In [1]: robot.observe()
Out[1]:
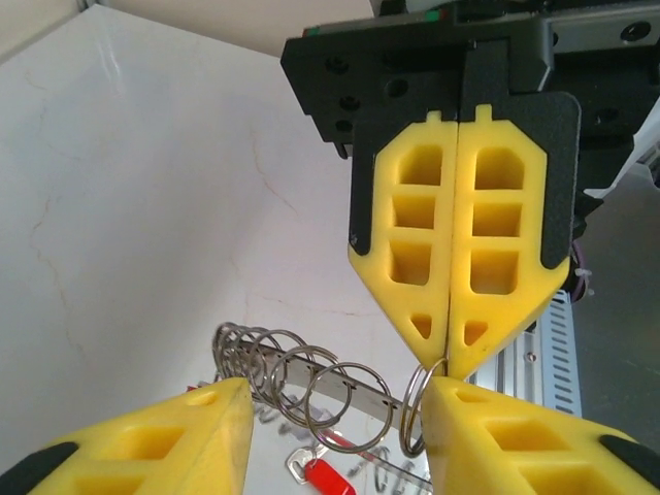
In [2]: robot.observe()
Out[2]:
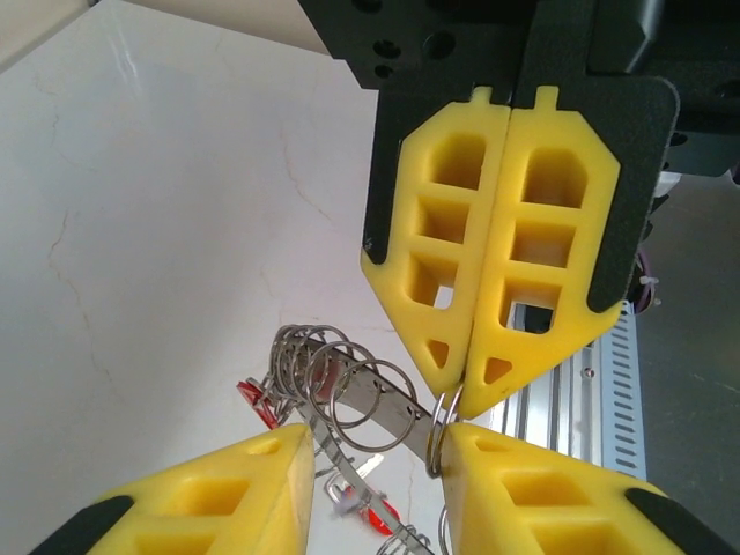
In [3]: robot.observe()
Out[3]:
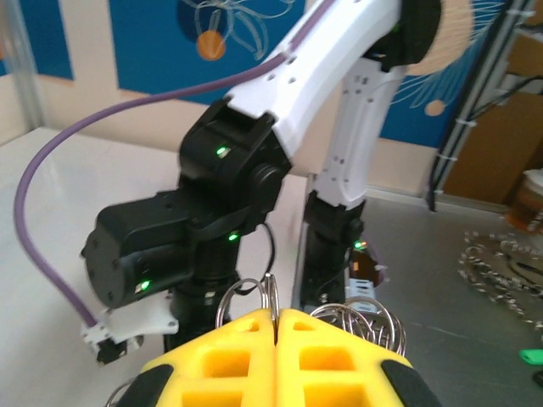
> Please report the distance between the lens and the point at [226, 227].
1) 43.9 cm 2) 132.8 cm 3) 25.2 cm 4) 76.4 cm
3
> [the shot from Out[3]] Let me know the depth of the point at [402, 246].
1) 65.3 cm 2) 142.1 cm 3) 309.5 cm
1
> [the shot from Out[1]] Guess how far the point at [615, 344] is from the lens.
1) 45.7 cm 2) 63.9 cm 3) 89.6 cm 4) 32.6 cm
1
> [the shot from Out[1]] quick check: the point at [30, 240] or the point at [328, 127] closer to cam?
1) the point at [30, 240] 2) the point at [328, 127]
2
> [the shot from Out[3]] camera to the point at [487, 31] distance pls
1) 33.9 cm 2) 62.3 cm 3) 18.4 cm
2
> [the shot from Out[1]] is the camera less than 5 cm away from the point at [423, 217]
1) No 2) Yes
1
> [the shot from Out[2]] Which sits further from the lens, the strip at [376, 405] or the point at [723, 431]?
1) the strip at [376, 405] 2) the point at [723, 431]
2
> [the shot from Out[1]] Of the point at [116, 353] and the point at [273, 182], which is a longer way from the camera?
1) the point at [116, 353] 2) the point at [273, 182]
2
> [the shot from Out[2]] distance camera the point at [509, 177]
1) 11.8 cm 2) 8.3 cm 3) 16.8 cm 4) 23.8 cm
2
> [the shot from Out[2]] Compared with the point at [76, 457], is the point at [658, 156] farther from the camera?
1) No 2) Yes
1
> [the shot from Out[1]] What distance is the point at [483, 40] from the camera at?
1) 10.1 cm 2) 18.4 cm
1
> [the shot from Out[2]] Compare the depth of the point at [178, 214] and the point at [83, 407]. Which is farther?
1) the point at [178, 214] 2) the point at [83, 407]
1
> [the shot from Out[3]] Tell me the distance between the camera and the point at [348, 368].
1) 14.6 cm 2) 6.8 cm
2
